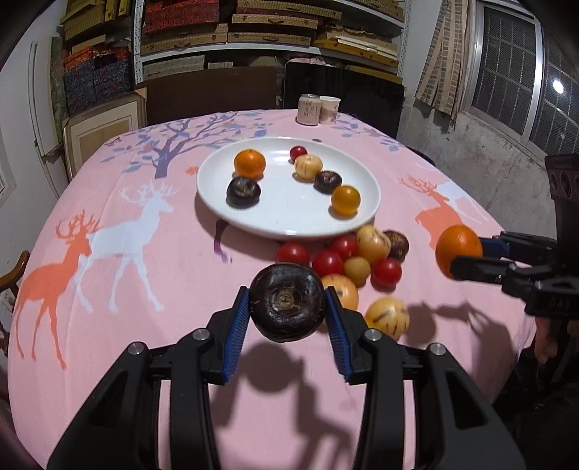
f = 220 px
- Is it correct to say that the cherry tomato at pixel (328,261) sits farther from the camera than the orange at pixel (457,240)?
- Yes.
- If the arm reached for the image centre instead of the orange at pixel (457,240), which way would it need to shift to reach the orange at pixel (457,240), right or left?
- Right.
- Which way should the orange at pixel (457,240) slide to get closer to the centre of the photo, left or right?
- Left.
